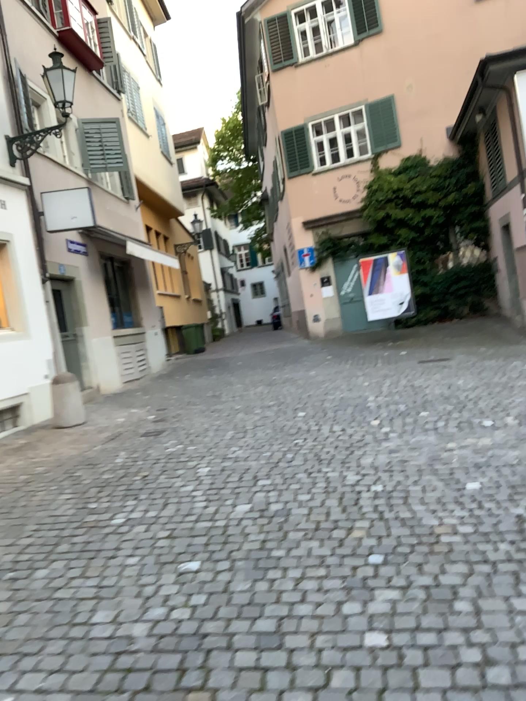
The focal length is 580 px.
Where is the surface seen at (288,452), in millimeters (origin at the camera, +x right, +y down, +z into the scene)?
(213, 894, 4793)

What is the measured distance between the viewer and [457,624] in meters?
2.25

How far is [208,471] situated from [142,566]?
59.7 inches

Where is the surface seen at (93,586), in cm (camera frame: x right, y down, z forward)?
(-83, 119, 286)

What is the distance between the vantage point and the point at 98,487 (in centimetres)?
437

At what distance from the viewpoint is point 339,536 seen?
10.3 ft

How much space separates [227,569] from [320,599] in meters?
0.56

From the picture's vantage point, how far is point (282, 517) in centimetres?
347

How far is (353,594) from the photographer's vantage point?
8.32 ft

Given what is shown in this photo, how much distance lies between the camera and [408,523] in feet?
10.6

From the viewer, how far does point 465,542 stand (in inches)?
115

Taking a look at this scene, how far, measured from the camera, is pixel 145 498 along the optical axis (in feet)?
13.3

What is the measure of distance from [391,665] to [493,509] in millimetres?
1521

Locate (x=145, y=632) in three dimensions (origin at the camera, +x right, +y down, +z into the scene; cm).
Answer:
(-48, 120, 242)

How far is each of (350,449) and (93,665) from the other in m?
2.84

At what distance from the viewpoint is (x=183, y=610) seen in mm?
2553
